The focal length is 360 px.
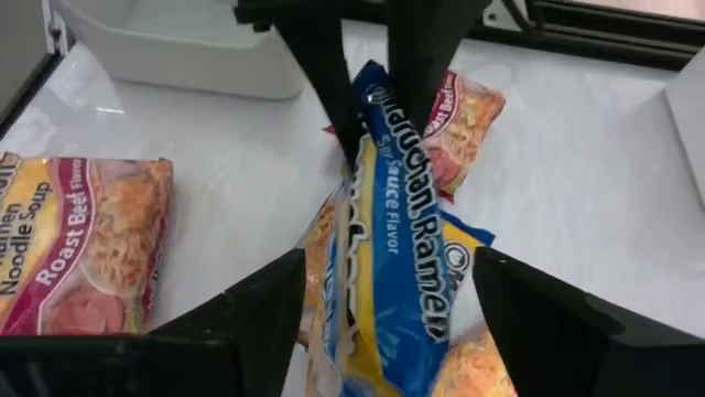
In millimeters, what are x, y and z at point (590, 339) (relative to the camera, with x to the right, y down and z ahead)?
(40, 24, 60)

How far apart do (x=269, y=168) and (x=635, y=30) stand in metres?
0.428

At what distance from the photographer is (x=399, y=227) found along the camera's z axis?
10.1 cm

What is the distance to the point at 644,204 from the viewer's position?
302mm

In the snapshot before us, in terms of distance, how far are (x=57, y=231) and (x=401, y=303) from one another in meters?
0.217

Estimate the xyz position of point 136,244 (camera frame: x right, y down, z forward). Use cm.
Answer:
(-13.1, 2.6, 21.2)

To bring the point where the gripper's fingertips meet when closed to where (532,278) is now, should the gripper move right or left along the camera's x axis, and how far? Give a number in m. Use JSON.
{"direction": "right", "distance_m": 0.030}

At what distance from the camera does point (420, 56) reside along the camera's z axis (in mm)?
120

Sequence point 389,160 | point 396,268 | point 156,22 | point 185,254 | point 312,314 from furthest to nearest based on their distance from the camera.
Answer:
point 156,22 → point 185,254 → point 312,314 → point 389,160 → point 396,268

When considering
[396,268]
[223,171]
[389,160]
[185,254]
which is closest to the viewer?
[396,268]

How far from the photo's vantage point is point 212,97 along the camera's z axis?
316 millimetres

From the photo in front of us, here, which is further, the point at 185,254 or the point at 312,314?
the point at 185,254

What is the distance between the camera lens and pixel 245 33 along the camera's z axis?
0.349 metres

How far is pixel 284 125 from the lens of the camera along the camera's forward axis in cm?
30.8

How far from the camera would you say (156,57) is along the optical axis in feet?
0.917

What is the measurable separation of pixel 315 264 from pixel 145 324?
4.12 inches

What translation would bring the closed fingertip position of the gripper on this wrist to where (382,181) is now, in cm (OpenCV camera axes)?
(-0.2, -2.4, 0.2)

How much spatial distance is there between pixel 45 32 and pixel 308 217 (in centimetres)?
31.1

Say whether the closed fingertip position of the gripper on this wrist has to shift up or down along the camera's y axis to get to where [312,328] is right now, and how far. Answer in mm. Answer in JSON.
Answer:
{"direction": "down", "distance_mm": 52}

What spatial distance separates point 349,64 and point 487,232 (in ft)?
0.685

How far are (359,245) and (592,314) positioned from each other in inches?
2.18

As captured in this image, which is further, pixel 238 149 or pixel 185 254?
pixel 238 149

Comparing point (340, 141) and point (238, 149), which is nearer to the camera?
point (340, 141)

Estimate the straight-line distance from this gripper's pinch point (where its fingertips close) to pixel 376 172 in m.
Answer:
0.028

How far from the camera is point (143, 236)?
21.8 cm

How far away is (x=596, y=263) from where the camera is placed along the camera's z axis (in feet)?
0.897

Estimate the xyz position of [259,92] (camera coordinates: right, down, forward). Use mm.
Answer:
(-82, -94, 308)
